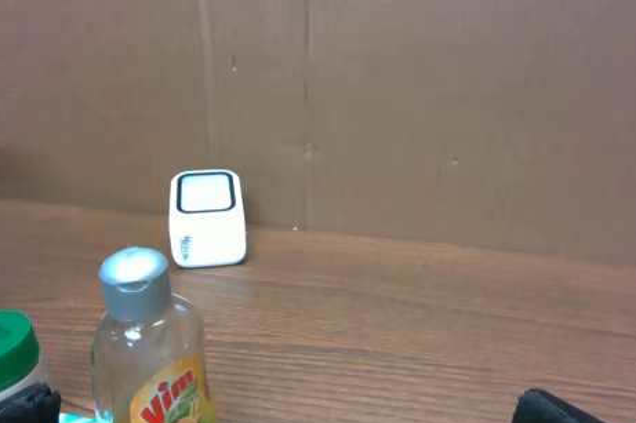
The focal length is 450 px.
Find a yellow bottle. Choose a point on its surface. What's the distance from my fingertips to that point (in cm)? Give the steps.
Where the fingertips would meet: pixel (298, 410), depth ~ 9.5 cm
Yellow bottle: pixel (155, 412), depth ~ 22.8 cm
Forward = object depth - fingertip depth = 22.8 - 9.5 = 13.3 cm
Right of the fingertips ~ -7.4 cm
Down from the fingertips ~ 5.0 cm
Total distance = sqrt(forward**2 + right**2 + down**2) = sqrt(13.3**2 + (-7.4)**2 + 5.0**2) = 16.0 cm
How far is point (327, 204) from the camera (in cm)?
63.7
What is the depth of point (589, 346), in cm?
41.2
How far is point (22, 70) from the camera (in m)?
0.684
